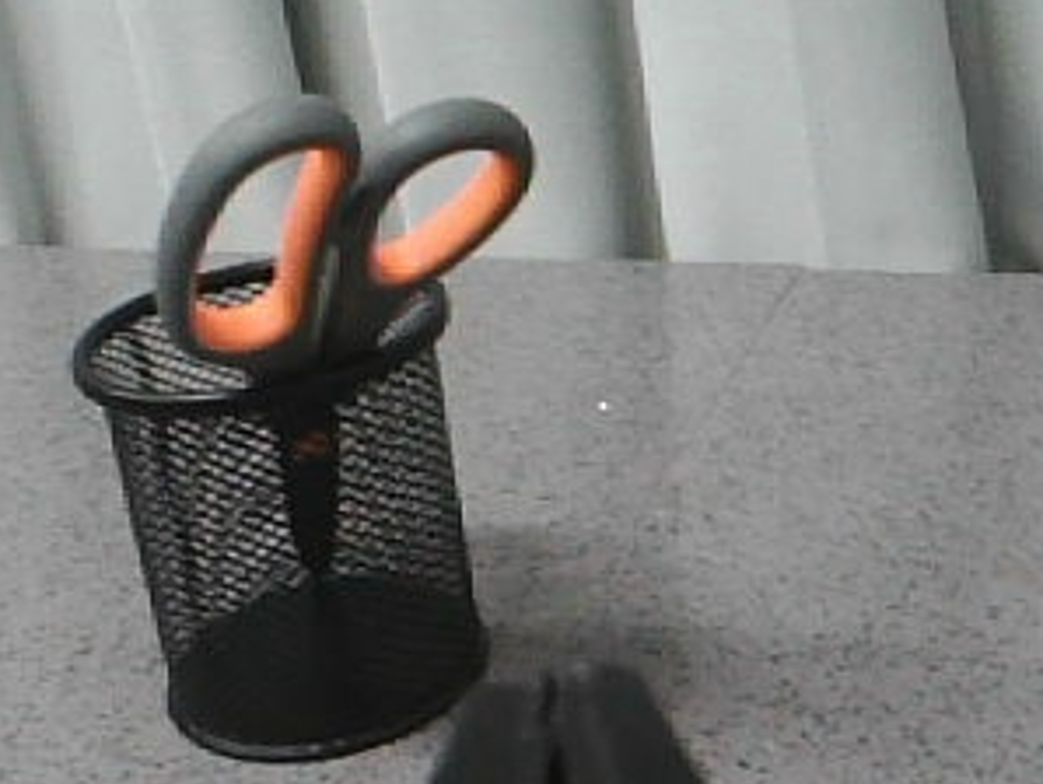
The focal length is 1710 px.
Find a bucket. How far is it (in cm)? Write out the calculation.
Pixel: (295, 526)
Edge pixels: (139, 538), (459, 500)
Span in pixels = √((459 − 139)² + (538 − 500)²) = 322 px
Physical span ≈ 7.5 cm
Distance = focal length × physical span ÷ span in pixels = 1710 × 7.5 ÷ 322 = 39.8 cm
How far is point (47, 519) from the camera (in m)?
0.540
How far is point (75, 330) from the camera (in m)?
0.700
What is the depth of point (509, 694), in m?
0.108
